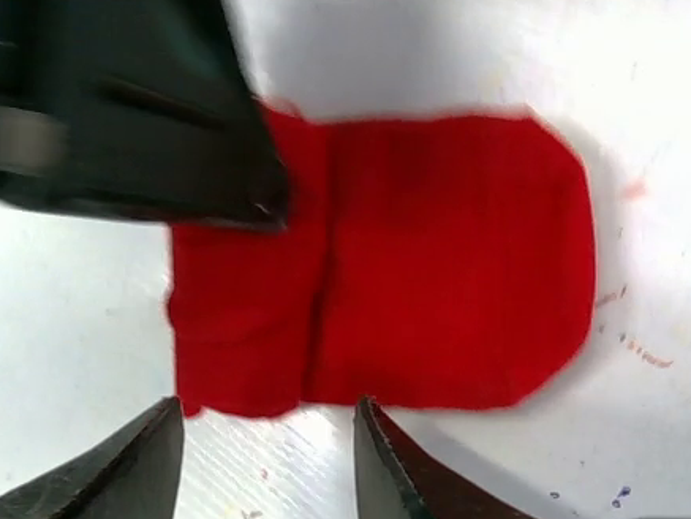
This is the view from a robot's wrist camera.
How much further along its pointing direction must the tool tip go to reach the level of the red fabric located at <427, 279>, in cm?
approx. 4.2 cm
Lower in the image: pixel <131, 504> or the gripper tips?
pixel <131, 504>
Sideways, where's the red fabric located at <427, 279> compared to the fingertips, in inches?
1.7 in to the right
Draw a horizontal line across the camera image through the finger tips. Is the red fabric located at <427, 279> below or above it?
above
